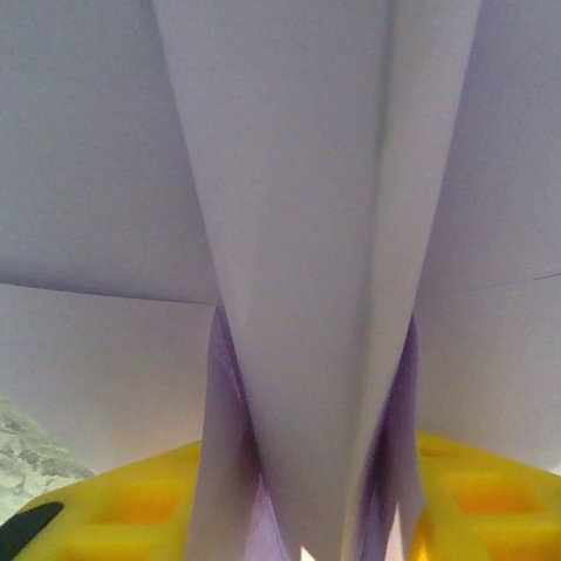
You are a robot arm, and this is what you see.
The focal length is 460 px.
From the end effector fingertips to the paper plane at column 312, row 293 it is 1.4 inches.
